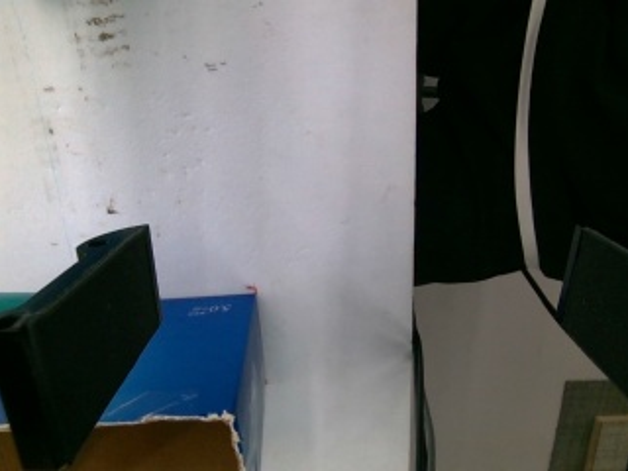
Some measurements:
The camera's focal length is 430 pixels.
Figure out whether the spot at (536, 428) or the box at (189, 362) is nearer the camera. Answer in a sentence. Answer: That's the box at (189, 362).
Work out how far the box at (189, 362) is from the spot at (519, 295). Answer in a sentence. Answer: That's roughly 1073 mm.
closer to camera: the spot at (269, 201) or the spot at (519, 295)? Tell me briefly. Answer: Looks like the spot at (269, 201).
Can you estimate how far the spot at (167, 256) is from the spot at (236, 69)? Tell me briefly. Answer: Around 163 mm.
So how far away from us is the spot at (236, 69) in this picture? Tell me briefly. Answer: Maybe 329 mm.
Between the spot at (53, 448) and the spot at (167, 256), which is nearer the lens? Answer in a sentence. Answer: That would be the spot at (53, 448).
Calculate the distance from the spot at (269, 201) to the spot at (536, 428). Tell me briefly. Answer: About 1308 mm, straight-line.
